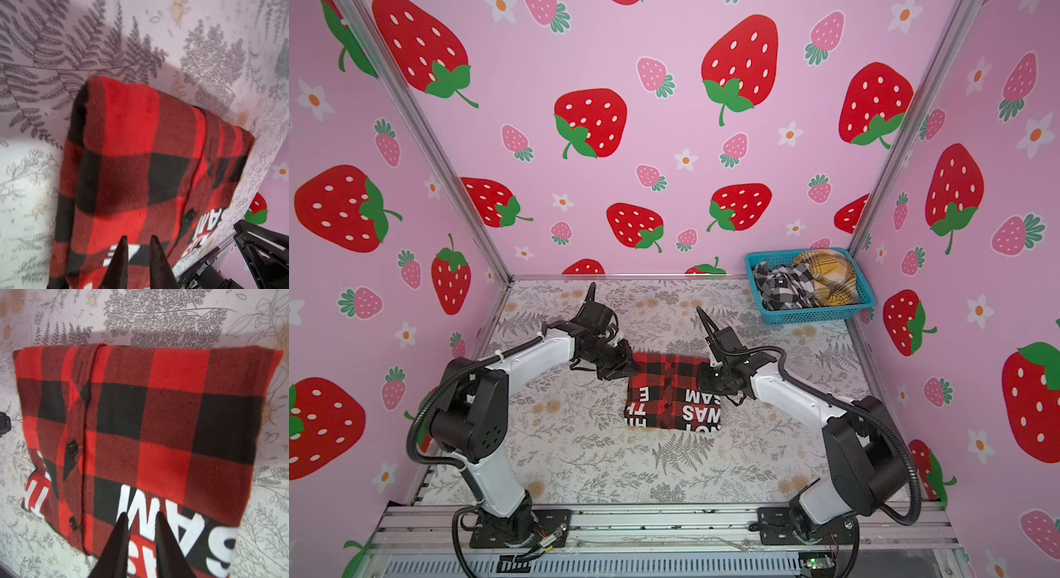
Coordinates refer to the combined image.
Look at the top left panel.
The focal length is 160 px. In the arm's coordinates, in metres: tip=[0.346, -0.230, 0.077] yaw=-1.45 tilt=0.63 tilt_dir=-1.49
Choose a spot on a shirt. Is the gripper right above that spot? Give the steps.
Shirt: at (135, 162)
Going straight down, the gripper lands at: (118, 215)
Offset right in the image: about 0.016 m
Offset up in the image: about 0.033 m
Image right, in the arm's axes = (cos(yaw), sin(yaw)) = (cos(-1.45), sin(-1.45)) = (0.121, -0.993)
Image up, in the arm's axes = (-sin(yaw), cos(yaw)) = (0.993, 0.121)
Move = offset right * image right + offset up * image up = 0.016 * (0.121, -0.993) + 0.033 * (0.993, 0.121) = (0.035, -0.012) m
Goal = tip + move = (0.346, -0.230) + (0.035, -0.012) = (0.381, -0.242) m
Length of the move = sqrt(0.035^2 + (-0.012)^2) = 0.037 m
Lined up (within 0.02 m)? 0.037 >= 0.02, so no
